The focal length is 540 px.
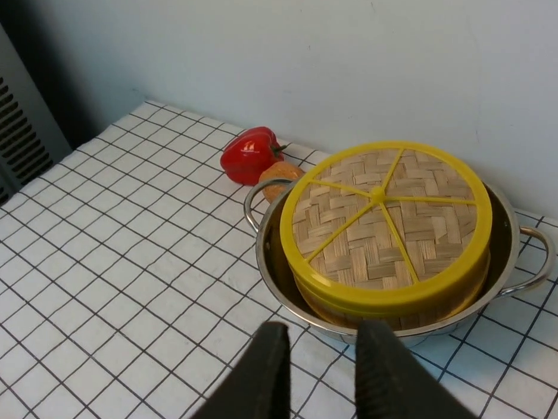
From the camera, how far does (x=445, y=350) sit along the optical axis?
0.538 metres

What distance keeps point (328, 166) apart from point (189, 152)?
35.3cm

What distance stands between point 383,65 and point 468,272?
0.277 meters

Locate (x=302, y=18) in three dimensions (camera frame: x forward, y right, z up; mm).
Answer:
(678, 29, 238)

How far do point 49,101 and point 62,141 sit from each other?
182 mm

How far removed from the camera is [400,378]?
8.8 cm

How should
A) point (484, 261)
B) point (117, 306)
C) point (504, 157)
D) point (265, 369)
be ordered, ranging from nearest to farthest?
1. point (265, 369)
2. point (484, 261)
3. point (504, 157)
4. point (117, 306)

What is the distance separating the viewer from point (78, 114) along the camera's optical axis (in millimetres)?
1308

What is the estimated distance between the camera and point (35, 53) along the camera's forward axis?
122.7 centimetres

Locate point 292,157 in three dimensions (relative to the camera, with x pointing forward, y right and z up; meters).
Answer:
(0.835, 0.020, 0.081)

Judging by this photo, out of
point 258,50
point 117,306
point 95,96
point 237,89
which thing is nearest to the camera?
point 117,306

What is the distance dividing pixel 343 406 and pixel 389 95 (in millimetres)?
372

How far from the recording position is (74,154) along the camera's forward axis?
99.1 centimetres

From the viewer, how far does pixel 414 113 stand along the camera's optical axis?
664mm

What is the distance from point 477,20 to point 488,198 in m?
0.178

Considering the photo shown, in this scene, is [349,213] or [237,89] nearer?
[349,213]

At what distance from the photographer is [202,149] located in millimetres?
919

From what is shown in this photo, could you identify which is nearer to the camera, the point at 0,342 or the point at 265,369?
the point at 265,369

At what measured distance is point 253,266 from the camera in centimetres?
69.4

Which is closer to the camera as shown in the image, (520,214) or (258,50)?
(520,214)

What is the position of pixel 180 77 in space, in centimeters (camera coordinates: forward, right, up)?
(93.7, -16.7, 22.6)

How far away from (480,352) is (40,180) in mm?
762

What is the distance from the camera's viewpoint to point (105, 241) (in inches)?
31.25
